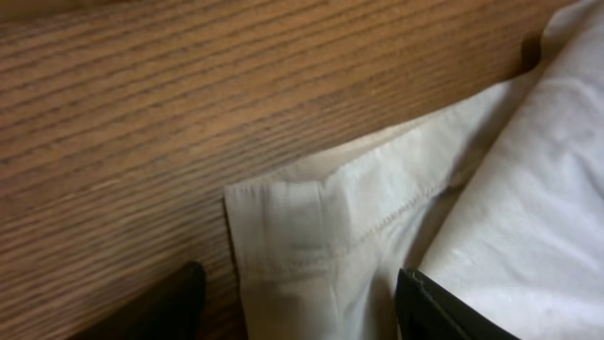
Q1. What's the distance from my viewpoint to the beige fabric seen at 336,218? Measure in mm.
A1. about 117 millimeters

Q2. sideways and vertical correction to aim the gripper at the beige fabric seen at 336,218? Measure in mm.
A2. 13 millimeters to the right and 4 millimeters up

